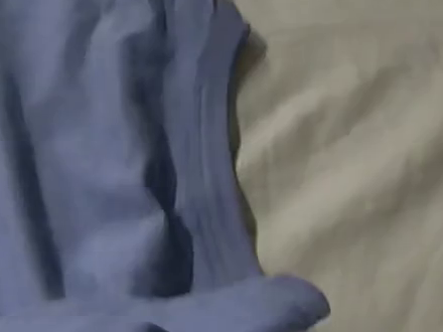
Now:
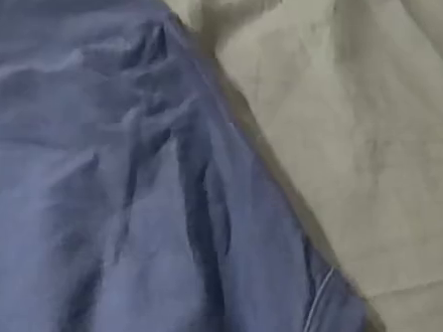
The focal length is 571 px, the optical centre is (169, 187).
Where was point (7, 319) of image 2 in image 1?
[40, 41]
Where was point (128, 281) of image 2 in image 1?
[112, 20]
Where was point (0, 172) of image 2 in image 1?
out of view
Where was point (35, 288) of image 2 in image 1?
[58, 27]
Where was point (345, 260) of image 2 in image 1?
[245, 15]
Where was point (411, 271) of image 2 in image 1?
[287, 21]
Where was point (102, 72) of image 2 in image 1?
out of view
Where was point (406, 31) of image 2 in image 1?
out of view
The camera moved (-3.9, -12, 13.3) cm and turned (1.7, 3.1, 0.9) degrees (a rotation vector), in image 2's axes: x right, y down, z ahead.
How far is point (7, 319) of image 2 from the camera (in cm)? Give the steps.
Match in image 1: (40, 41)
Lens distortion: too large to triangulate
Estimated depth ≈ 18.9 cm
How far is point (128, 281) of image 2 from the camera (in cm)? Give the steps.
Match in image 1: (112, 20)
Lens distortion: too large to triangulate
Estimated depth ≈ 19.2 cm
